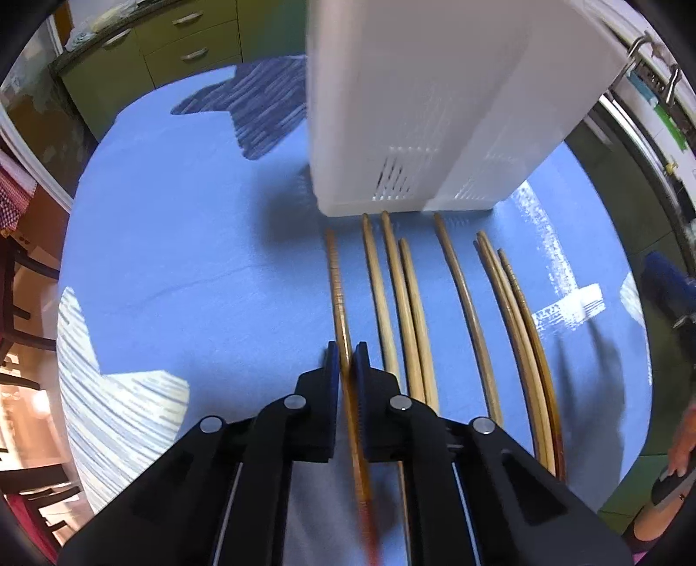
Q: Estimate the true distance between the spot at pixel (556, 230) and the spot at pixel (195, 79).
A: roughly 412mm
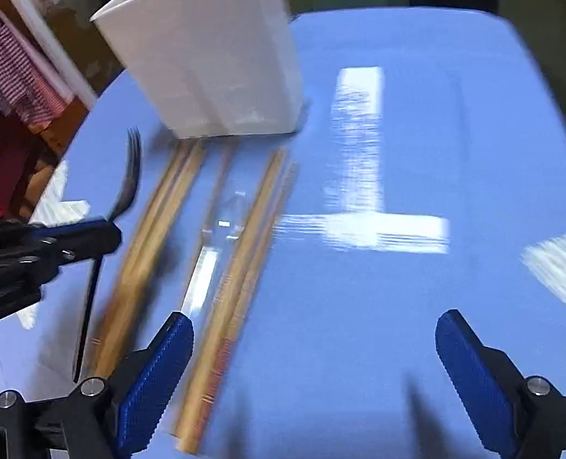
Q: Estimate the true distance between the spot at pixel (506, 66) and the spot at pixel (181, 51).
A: roughly 311mm
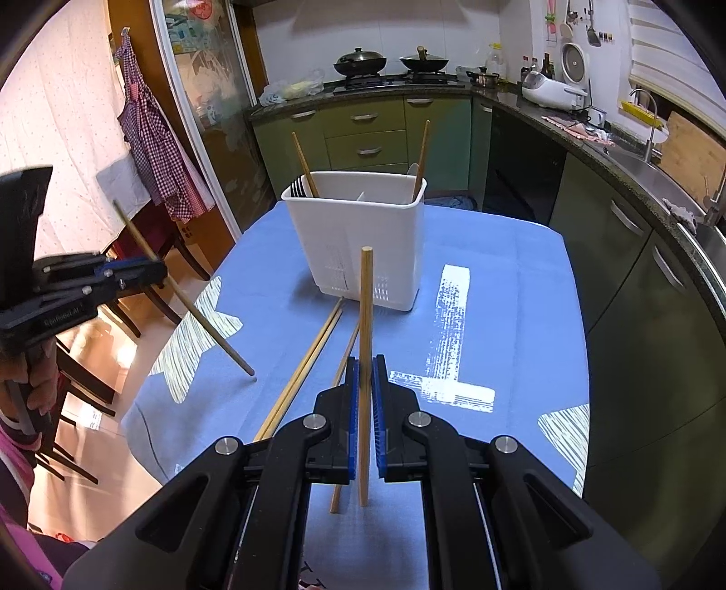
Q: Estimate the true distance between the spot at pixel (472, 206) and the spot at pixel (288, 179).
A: roughly 1204mm
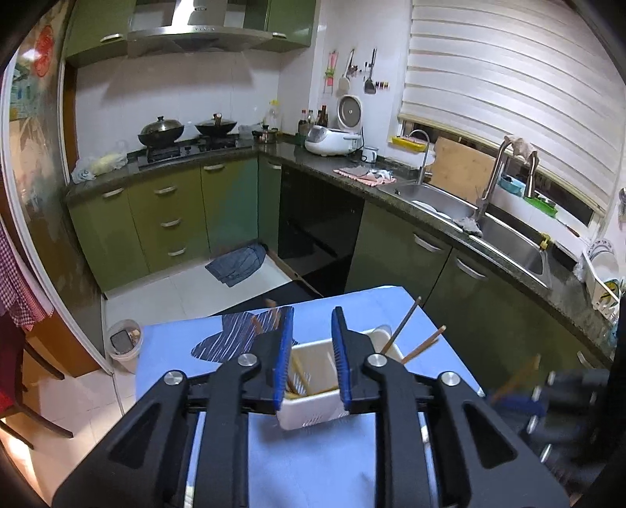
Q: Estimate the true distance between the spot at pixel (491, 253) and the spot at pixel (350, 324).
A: roughly 551mm
